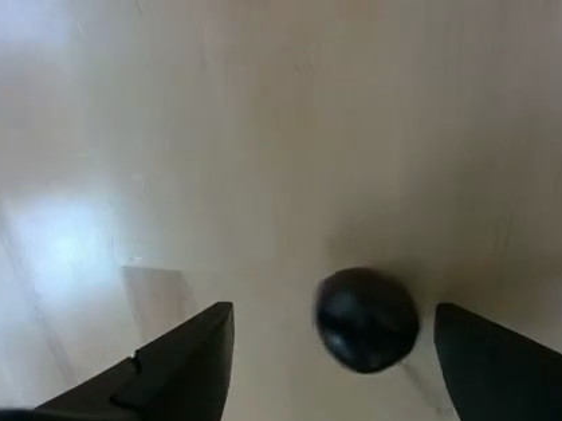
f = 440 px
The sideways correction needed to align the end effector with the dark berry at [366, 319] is 0.7 cm right.
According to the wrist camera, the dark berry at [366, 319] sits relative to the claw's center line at 0.1 cm up.
